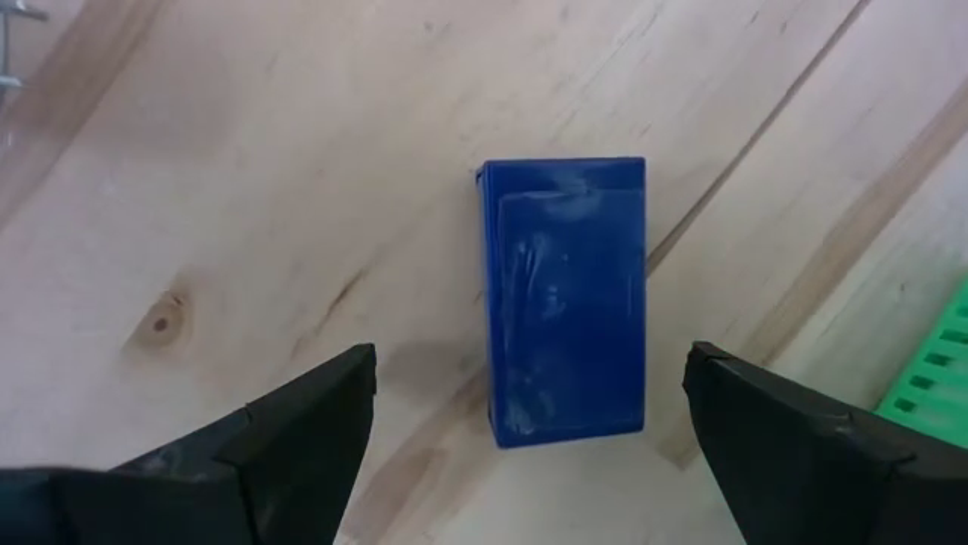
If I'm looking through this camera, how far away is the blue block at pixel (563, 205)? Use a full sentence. The depth of the blue block at pixel (563, 205) is 9.8 cm.
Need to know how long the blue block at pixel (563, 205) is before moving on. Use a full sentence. The actual length of the blue block at pixel (563, 205) is close to 6.0 cm.
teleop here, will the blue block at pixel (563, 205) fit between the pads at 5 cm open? Yes.
